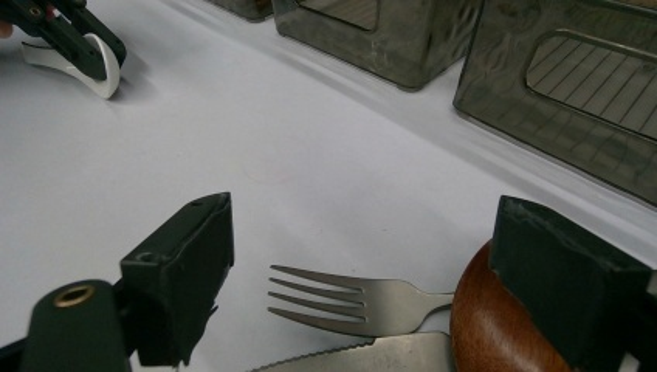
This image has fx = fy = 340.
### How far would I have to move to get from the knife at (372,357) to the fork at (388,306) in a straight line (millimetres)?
20 millimetres

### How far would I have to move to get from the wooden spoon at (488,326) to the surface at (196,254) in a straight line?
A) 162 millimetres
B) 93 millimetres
B

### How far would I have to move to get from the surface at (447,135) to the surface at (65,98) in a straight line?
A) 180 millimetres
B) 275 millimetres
B

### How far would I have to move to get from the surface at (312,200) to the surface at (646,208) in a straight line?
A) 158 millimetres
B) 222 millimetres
A

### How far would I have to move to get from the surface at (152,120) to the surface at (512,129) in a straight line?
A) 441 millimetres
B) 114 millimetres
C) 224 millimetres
C

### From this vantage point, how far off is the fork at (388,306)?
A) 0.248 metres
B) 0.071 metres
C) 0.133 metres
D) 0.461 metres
C

